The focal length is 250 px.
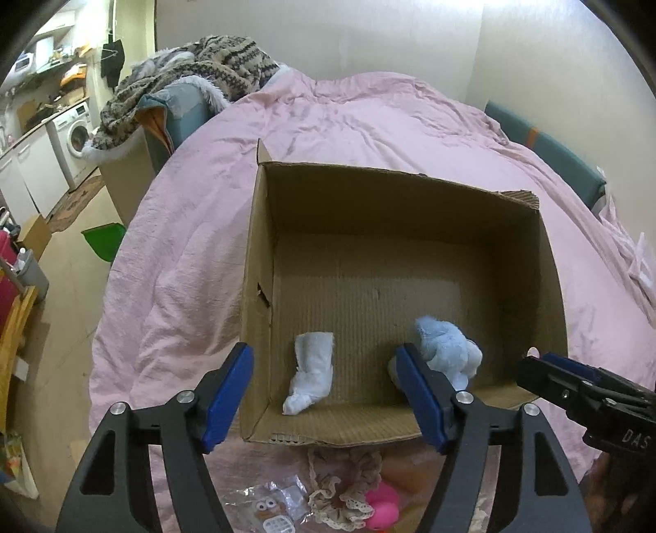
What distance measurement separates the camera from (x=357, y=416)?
173mm

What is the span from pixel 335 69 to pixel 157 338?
1.659 metres

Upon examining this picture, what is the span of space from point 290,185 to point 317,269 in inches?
3.70

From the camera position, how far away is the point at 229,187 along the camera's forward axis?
1.247 ft

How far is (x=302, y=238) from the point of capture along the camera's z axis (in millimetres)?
263

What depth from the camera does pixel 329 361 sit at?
0.699 feet

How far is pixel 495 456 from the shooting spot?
0.535 ft

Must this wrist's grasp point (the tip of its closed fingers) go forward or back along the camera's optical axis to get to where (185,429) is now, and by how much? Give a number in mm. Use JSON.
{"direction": "back", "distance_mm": 75}

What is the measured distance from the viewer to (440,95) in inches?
40.02

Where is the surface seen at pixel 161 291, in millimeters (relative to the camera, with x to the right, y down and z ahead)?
(-193, 15, 254)

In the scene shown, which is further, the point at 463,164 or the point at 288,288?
the point at 463,164

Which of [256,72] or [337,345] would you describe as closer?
[337,345]

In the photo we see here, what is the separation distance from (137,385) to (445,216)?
367 millimetres

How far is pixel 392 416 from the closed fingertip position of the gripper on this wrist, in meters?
0.096

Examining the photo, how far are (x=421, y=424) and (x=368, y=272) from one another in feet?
0.634

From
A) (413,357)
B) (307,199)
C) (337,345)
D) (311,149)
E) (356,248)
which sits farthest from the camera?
(311,149)

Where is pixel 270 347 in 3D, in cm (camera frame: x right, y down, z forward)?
(-5.0, 6.3, 22.4)

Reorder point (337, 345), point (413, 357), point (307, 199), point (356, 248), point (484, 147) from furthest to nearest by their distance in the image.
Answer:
point (484, 147)
point (356, 248)
point (337, 345)
point (307, 199)
point (413, 357)

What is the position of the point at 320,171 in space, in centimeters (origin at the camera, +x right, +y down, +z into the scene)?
(-0.3, -7.9, 17.5)

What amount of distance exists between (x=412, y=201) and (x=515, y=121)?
4.692 ft

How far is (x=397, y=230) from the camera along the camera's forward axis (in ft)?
0.840

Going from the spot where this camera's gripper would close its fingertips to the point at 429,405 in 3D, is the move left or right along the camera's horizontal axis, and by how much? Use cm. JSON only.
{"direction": "right", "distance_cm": 3.6}

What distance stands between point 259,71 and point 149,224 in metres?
0.716

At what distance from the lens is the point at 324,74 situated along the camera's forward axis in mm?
1177

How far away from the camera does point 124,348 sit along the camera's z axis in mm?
217

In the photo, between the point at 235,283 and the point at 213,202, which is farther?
the point at 213,202

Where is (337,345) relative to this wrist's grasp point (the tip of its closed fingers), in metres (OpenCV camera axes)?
(0.012, 0.028, 0.101)
